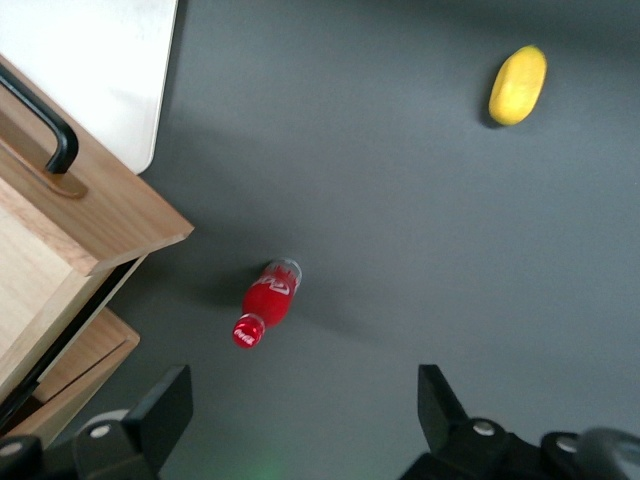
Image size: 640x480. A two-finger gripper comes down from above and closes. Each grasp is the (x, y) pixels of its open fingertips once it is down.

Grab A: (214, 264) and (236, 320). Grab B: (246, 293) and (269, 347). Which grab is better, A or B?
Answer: B

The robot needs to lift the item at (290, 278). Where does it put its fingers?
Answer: [[239, 307], [272, 330]]

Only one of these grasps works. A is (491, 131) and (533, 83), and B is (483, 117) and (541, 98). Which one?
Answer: B

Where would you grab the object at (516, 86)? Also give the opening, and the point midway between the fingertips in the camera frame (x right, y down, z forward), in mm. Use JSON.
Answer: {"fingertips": [[477, 85], [546, 99]], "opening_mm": 83, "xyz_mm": [224, -177, 456]}

